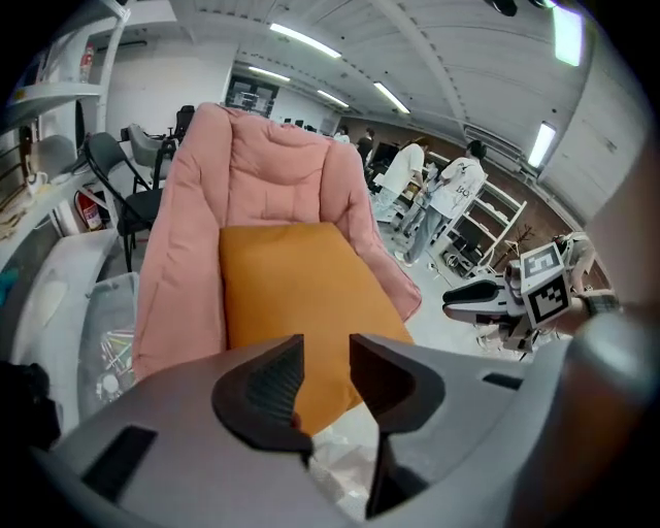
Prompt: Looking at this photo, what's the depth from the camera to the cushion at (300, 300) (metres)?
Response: 0.282 metres

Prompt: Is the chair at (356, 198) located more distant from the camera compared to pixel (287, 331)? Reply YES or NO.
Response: YES

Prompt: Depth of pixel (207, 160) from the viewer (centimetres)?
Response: 31.2 centimetres

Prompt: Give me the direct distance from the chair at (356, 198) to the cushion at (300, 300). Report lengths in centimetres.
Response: 44.9 centimetres

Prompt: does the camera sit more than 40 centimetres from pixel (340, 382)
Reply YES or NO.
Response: NO

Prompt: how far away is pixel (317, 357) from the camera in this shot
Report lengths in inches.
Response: 8.9 inches

